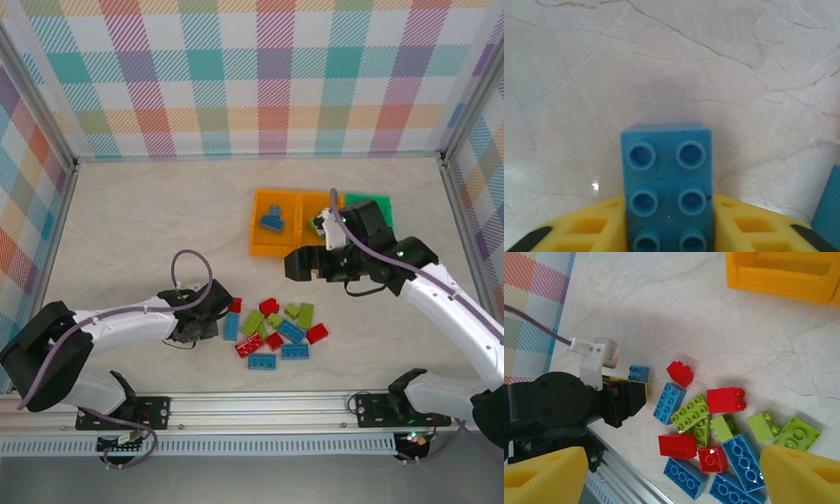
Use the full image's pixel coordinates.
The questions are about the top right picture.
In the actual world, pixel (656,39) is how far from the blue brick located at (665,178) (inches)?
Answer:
2.2 inches.
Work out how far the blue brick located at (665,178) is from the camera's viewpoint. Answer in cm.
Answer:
7.1 centimeters.
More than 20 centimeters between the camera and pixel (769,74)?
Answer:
Nope.
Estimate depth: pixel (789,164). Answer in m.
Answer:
0.092 meters.
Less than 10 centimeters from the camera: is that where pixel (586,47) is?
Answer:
Yep.
